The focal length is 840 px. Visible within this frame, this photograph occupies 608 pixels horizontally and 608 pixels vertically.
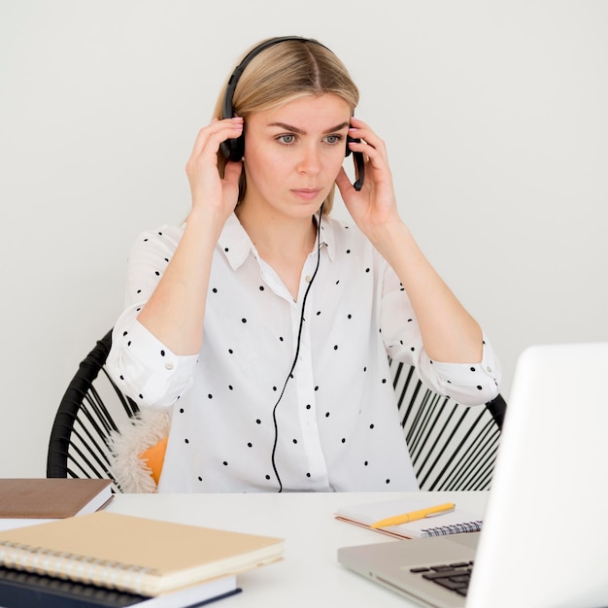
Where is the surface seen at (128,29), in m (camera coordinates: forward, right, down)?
(2.12, -0.44, -0.69)

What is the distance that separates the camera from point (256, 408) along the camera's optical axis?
5.40ft

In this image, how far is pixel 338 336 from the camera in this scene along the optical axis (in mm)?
1725

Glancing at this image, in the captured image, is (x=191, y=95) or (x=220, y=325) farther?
(x=191, y=95)

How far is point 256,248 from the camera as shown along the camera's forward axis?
69.3 inches

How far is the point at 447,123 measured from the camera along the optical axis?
224 centimetres

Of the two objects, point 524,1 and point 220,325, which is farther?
point 524,1

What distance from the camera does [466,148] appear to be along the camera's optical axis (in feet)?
7.38

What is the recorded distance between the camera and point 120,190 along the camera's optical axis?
2.15m

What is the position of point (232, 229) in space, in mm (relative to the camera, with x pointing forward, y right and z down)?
(1733, -147, -153)

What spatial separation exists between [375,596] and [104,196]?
1.54 metres

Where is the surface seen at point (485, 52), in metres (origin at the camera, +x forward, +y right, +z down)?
(2.24, 0.48, -0.67)

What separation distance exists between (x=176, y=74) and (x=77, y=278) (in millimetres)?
578

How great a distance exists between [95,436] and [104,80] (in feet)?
3.02

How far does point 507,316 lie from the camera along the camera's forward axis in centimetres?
230

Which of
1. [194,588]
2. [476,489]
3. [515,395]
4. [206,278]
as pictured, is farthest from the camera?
[476,489]

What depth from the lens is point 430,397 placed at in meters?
2.20

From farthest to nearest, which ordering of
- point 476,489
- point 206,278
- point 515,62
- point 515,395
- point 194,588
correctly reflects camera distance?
point 515,62 > point 476,489 > point 206,278 > point 194,588 > point 515,395

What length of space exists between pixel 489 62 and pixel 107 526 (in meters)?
1.76

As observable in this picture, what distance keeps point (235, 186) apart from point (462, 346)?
54 cm

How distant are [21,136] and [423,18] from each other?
1081mm

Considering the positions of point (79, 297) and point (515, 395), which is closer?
point (515, 395)

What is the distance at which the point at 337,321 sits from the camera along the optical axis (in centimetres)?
173
